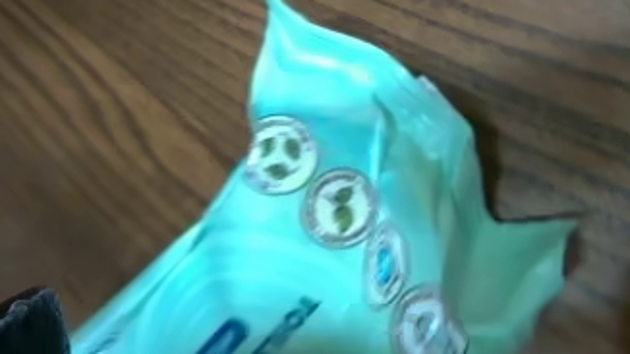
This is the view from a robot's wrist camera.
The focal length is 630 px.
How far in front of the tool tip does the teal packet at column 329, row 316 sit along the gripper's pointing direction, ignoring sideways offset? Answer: 0.010m.
